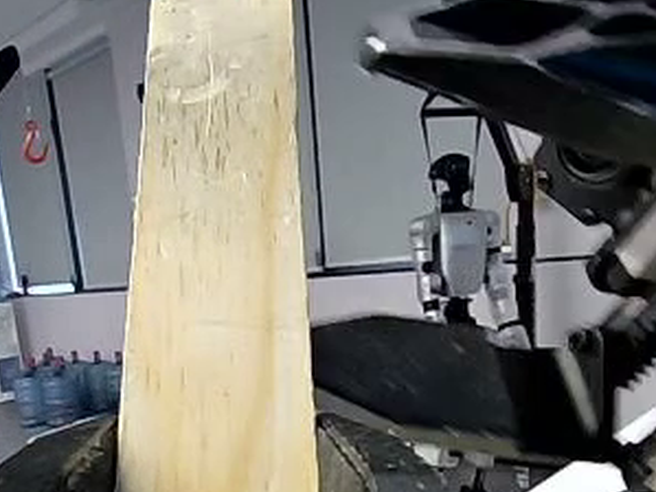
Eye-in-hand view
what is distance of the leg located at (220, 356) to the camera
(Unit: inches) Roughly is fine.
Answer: Around 4 in.
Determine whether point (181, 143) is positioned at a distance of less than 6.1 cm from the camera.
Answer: No.
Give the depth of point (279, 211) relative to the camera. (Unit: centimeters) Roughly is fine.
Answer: Around 11 cm.
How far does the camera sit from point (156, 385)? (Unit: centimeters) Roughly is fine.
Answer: Around 9 cm.
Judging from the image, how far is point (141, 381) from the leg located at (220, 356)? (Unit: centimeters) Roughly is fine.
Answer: Around 1 cm.
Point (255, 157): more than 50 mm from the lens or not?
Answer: Yes.
